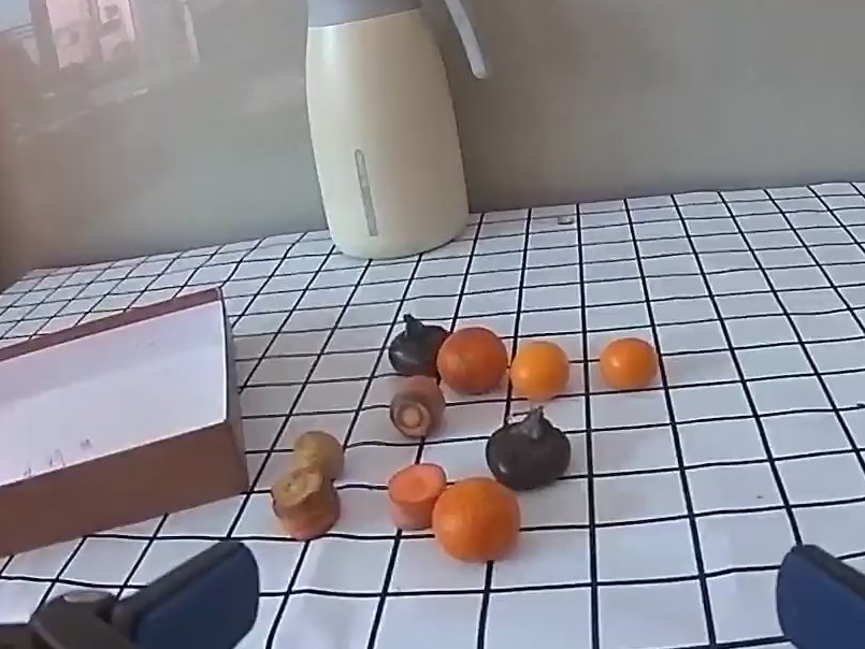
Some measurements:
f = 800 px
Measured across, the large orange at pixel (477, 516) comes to four centimetres.
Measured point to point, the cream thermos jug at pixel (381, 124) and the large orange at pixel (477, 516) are forty-two centimetres apart.
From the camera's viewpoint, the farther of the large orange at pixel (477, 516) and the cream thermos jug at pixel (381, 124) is the cream thermos jug.
